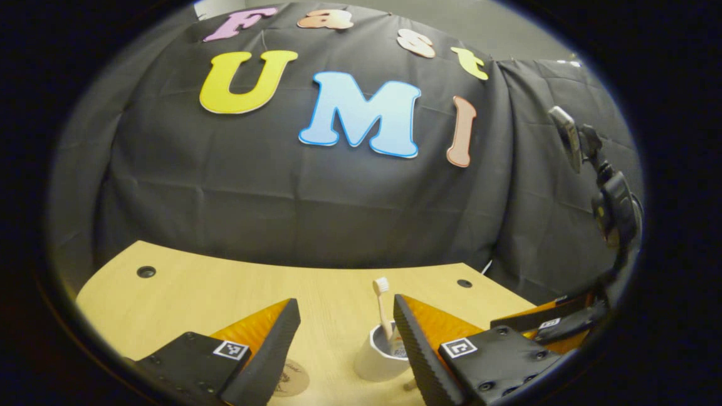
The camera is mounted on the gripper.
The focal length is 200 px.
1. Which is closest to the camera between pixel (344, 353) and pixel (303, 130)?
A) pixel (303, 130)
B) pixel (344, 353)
B
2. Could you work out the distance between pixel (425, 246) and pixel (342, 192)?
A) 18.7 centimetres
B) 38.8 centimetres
B
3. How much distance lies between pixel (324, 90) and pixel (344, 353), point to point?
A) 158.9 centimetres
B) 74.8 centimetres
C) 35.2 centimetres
B
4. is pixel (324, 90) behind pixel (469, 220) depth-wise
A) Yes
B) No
B
